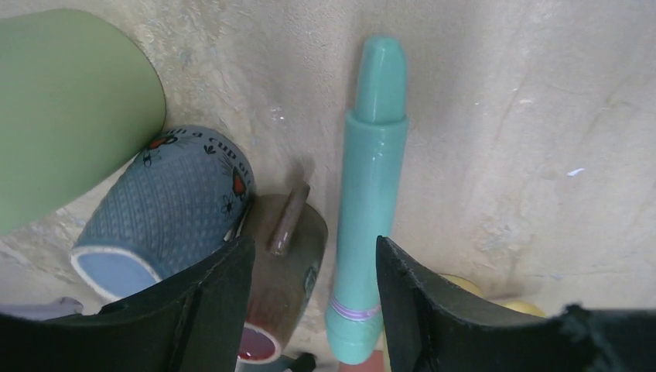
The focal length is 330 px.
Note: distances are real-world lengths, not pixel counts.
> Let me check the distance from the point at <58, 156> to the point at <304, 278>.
I'd say 13.0 centimeters.
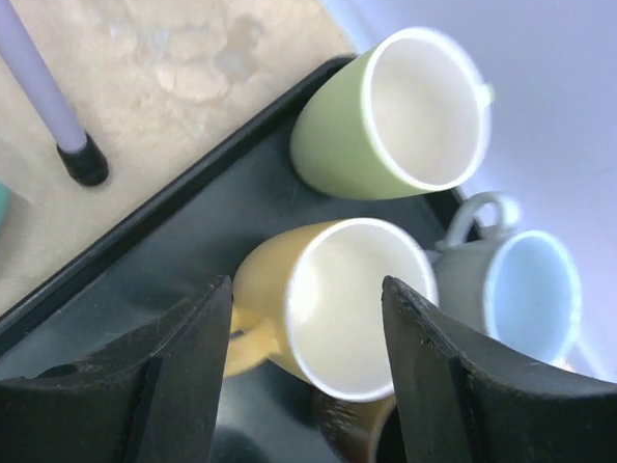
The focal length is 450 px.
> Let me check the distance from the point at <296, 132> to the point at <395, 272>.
I'd say 11.2 centimeters.
